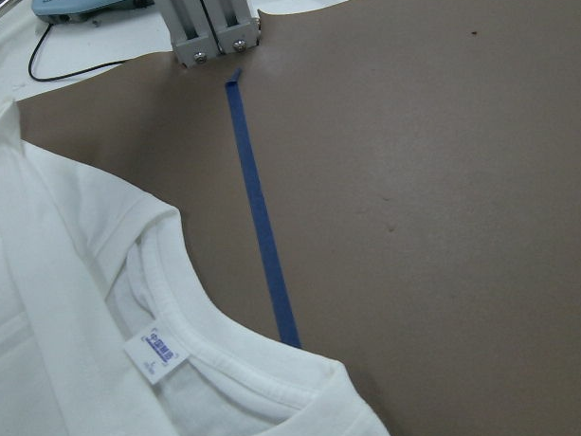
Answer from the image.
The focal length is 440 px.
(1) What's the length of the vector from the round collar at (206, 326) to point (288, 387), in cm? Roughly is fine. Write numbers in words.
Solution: Six centimetres.
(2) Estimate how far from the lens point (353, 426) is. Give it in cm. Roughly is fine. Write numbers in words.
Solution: Twenty-one centimetres.
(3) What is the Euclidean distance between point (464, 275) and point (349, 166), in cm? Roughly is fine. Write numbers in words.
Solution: Ten centimetres.
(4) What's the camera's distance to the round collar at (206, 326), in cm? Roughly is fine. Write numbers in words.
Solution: Twenty-five centimetres.
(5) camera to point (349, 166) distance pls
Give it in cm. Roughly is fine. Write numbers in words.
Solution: Twenty-nine centimetres.
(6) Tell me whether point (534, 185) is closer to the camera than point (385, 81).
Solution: Yes.
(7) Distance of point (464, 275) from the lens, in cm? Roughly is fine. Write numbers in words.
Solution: Twenty-four centimetres.
